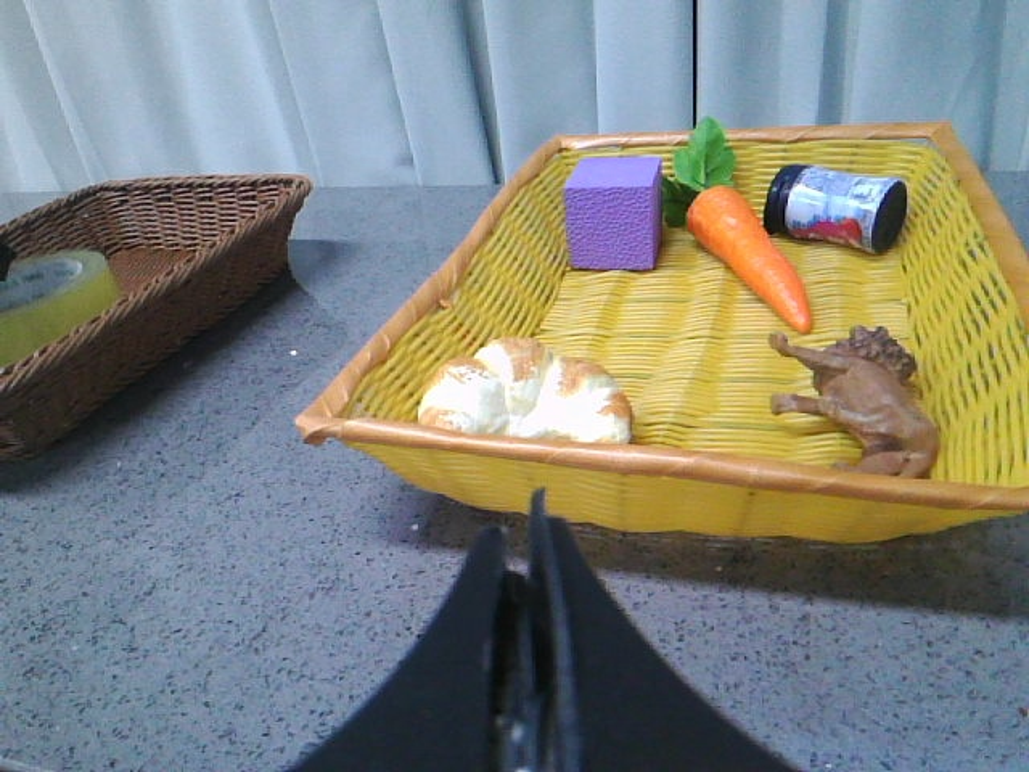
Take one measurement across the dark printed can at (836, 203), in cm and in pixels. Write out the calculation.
Actual span ≈ 4.4 cm
Edges: (829, 240), (842, 173)
Apparent span = √((842 − 829)² + (240 − 173)²) = 68 px
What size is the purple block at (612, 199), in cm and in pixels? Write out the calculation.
Actual span ≈ 7.8 cm
Edges: (612, 158), (612, 269)
Apparent span = 269 − 158 = 111 px
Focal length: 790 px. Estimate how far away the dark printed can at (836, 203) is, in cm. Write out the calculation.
Distance from the camera = focal length × actual span ÷ apparent span = 790 × 4.4 ÷ 68 = 51.1 cm
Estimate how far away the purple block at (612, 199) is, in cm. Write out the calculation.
Distance from the camera = focal length × actual span ÷ apparent span = 790 × 7.8 ÷ 111 = 55.5 cm
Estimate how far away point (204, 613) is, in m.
0.34
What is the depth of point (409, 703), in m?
0.07
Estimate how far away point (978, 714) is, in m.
0.26
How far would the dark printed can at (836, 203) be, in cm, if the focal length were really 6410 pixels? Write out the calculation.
Distance from the camera = focal length × actual span ÷ apparent span = 6410 × 4.4 ÷ 68 = 414.8 cm
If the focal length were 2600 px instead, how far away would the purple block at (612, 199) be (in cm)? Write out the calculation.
Distance from the camera = focal length × actual span ÷ apparent span = 2600 × 7.8 ÷ 111 = 182.7 cm
